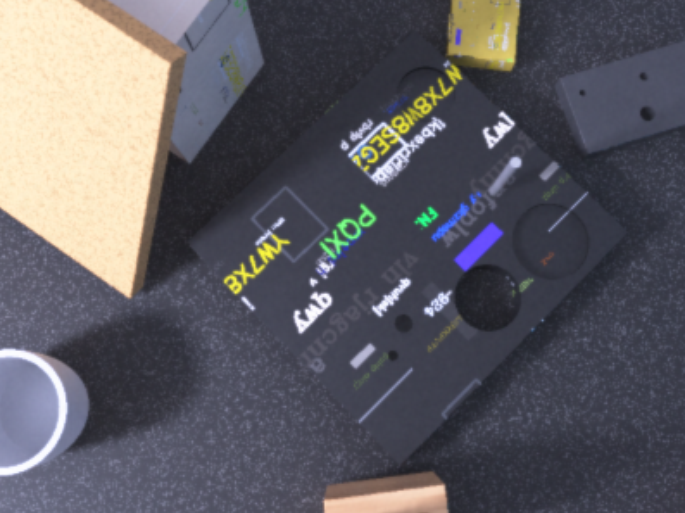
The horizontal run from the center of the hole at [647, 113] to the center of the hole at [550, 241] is 4.5 in.
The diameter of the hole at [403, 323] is 0.5 in.
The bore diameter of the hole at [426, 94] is 1.6 in.
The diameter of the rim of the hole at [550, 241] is 2.0 in.
